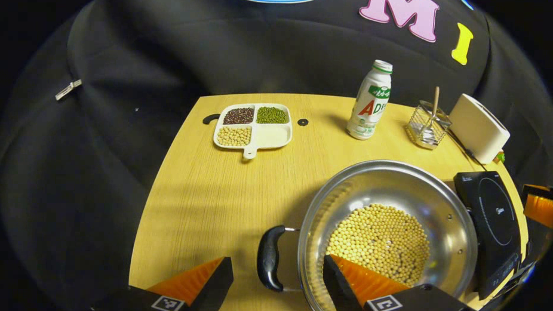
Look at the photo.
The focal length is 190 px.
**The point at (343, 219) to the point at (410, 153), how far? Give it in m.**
Estimated: 0.274 m.

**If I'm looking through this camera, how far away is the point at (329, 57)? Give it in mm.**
Depth: 526 mm.

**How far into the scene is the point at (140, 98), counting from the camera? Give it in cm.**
It's about 47.8 cm away.

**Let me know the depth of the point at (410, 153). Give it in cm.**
It's about 37.2 cm away.

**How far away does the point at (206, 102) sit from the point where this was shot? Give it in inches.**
Estimated at 20.1 in.

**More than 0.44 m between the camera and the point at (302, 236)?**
No.

